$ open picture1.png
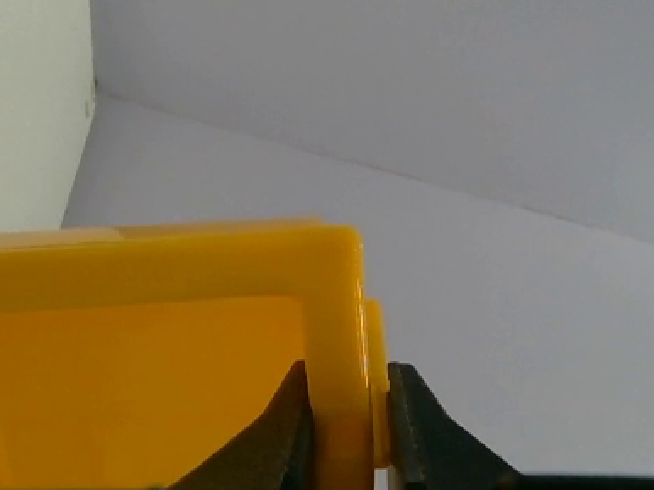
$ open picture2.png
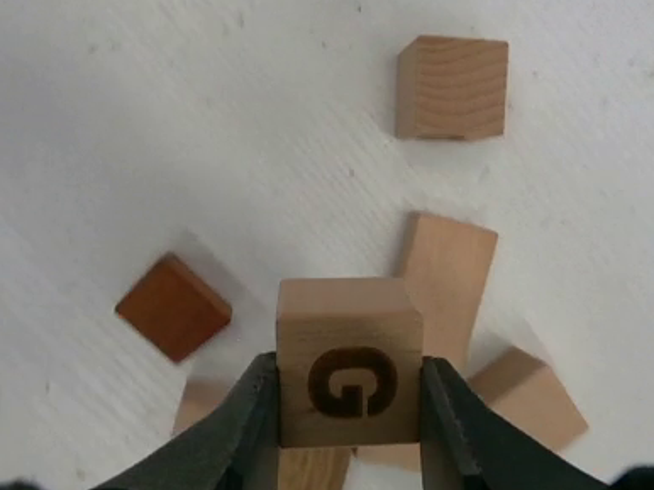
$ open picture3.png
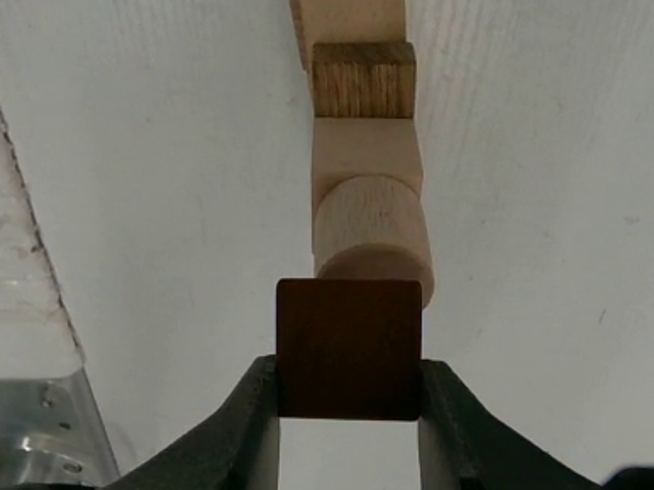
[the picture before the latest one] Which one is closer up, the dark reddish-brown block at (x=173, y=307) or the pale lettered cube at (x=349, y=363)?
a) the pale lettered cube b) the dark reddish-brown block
a)
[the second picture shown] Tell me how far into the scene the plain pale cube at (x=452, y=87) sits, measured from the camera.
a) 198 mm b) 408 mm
a)
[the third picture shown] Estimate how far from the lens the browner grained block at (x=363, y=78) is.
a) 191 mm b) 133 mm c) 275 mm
a)
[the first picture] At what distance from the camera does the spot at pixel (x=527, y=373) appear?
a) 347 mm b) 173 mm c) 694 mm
c)
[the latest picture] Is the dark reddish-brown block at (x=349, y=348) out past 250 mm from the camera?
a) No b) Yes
a)
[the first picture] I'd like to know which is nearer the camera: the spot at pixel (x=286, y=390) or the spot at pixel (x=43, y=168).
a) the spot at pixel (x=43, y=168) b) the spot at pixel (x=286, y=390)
b)
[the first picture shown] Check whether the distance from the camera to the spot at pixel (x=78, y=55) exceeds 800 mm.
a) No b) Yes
a)
